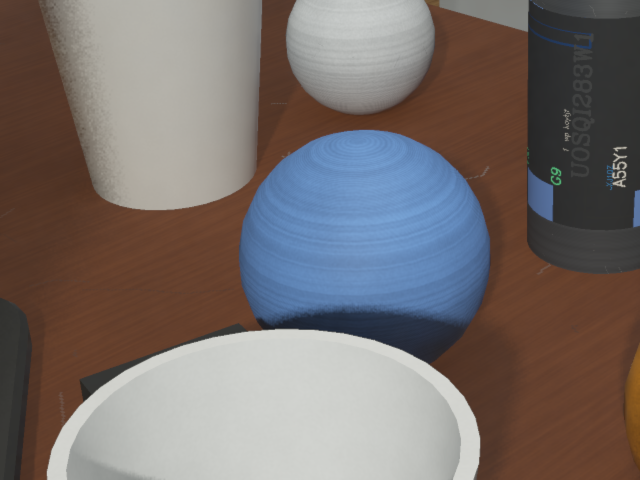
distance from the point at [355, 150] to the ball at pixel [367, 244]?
roughly 27 mm

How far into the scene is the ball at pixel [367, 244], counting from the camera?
Estimated at 336 mm.

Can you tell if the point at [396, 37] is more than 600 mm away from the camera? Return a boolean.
False

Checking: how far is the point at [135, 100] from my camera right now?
I'd say 451 mm.

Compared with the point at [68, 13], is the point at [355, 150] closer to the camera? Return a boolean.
True

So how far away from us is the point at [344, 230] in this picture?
337 mm, roughly.

